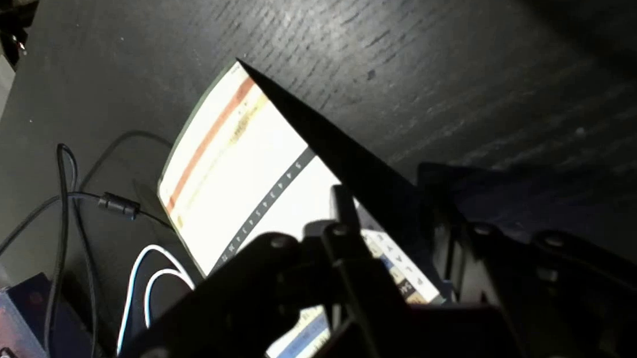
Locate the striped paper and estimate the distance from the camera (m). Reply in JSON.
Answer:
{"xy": [264, 166], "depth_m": 0.203}

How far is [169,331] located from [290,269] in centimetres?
3.8

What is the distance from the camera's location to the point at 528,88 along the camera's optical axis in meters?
0.154

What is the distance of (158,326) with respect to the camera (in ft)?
0.289

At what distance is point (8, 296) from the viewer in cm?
39.4

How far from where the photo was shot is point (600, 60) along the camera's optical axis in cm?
14.0

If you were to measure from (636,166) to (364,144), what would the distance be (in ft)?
0.335

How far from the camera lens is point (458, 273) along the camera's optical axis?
5.25 inches

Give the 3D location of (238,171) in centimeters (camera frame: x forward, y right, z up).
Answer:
(21.1, -4.0, 0.4)

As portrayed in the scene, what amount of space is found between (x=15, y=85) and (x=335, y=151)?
30.2 cm

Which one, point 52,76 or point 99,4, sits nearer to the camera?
point 99,4

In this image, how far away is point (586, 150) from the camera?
0.152m

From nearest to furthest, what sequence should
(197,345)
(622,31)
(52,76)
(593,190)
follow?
(197,345), (622,31), (593,190), (52,76)

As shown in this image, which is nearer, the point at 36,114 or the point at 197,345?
the point at 197,345

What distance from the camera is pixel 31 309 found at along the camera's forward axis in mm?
401

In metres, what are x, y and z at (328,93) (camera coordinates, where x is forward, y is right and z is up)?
(0.198, 0.005, 0.040)

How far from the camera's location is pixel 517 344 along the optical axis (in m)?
0.079
